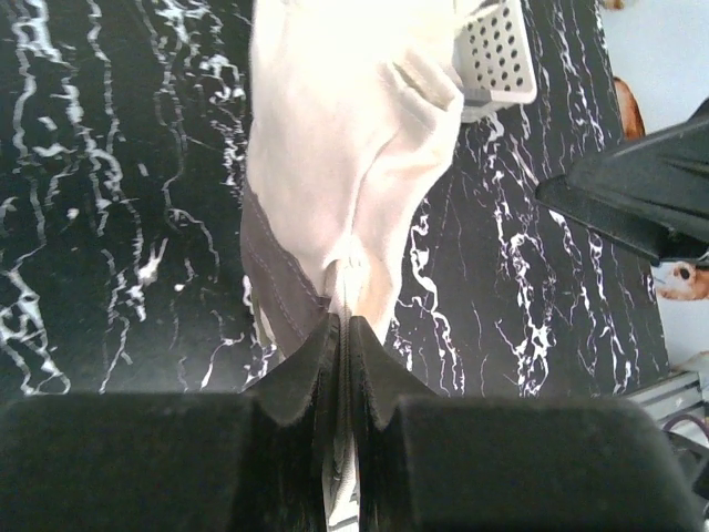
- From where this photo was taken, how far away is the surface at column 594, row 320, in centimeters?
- 54.4 centimeters.
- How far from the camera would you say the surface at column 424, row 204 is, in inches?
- 17.8 inches.
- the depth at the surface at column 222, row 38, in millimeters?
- 378 millimeters.
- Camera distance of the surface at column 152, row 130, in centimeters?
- 34.3 centimeters.
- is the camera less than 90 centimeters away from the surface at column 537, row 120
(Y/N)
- Y.
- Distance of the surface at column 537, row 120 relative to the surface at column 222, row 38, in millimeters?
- 390 millimeters.
